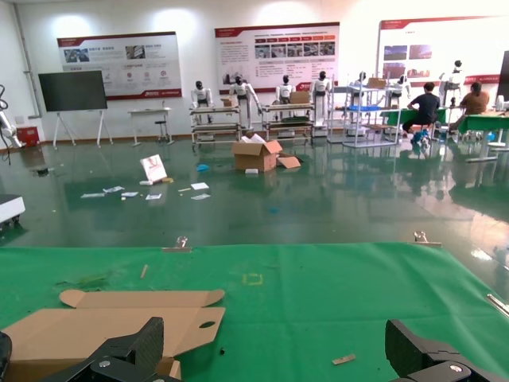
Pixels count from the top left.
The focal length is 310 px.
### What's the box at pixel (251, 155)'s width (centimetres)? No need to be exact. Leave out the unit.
35

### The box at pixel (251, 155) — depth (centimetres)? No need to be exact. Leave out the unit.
431

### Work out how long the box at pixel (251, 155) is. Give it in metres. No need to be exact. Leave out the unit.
0.59

